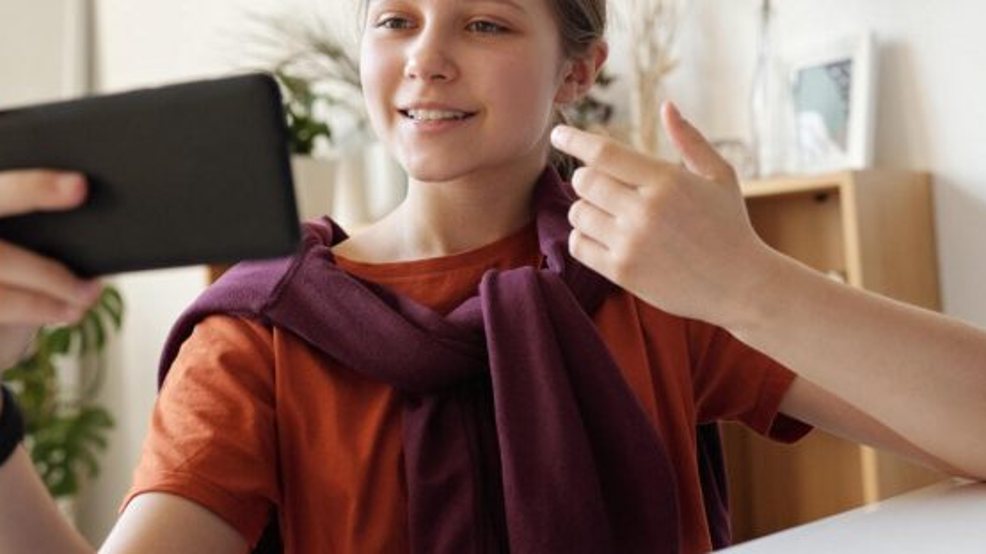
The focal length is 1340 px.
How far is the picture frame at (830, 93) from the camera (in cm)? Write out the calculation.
Edge pixels: (834, 38), (838, 170)
True span ≈ 23.3 cm
Apparent span = sqrt((838 - 834)^2 + (170 - 38)^2) = 132 px
Depth = focal length * true span / apparent span = 1340 * 23.3 / 132 = 236.5 cm
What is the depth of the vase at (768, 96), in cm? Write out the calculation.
Edge pixels: (770, 1), (770, 176)
True span ≈ 31.5 cm
Apparent span = 176 - 1 = 175 px
Depth = focal length * true span / apparent span = 1340 * 31.5 / 175 = 241.2 cm
